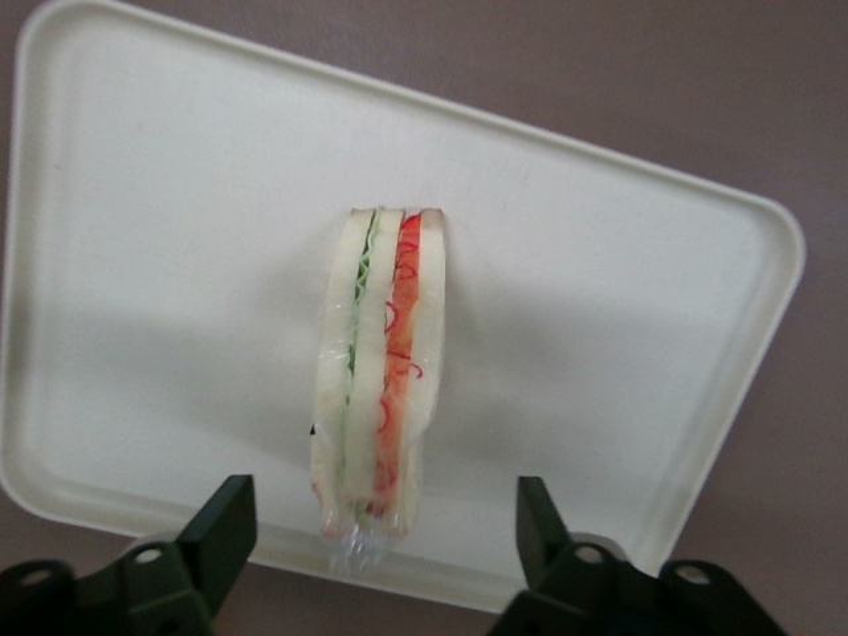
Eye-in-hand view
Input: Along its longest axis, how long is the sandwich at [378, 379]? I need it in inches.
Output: It comes to about 5.5 in.
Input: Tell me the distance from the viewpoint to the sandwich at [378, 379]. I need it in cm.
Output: The sandwich at [378, 379] sits about 19.3 cm away.
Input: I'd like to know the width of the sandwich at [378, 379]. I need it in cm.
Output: Somewhere near 4.8 cm.
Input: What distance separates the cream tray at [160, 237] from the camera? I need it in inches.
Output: Its depth is about 9.9 in.
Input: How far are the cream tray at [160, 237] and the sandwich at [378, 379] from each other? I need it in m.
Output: Straight line: 0.142 m.
